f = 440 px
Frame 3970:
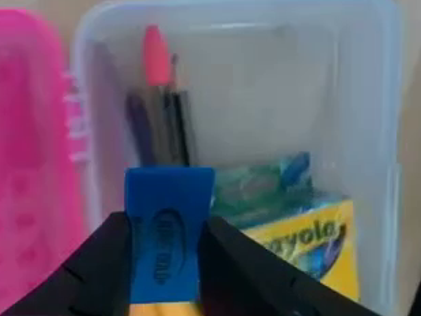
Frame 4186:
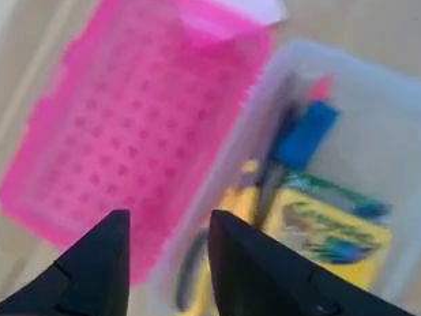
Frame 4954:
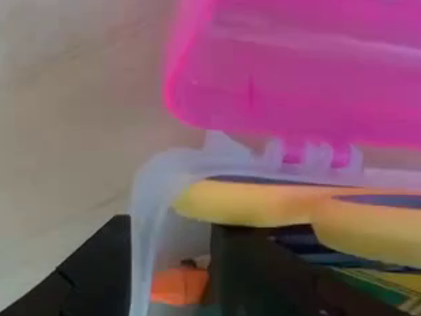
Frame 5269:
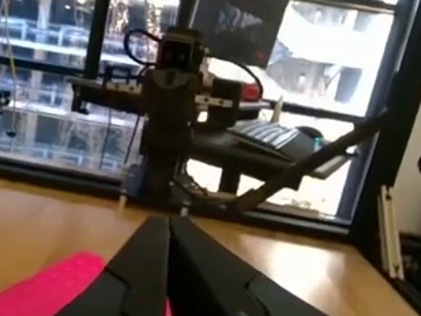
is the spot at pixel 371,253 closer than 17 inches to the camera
No
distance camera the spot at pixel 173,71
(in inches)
23.7 inches
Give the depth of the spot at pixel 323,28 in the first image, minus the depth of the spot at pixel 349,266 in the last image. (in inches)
-19.7 inches
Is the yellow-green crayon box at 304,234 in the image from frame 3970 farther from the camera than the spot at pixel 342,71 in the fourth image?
No
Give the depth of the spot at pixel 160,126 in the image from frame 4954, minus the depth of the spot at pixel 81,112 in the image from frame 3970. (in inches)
-2.6 inches
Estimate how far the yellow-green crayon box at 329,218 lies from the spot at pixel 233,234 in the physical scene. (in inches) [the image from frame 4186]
8.3 inches
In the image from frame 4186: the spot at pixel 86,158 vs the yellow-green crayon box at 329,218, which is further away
The spot at pixel 86,158
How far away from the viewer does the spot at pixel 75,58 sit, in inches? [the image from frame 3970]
7.6 inches
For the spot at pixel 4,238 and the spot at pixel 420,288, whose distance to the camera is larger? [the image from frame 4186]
The spot at pixel 4,238
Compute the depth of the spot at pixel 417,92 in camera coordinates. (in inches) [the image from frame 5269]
29.5 inches
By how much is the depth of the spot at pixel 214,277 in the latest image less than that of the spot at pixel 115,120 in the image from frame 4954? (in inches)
2.0 inches
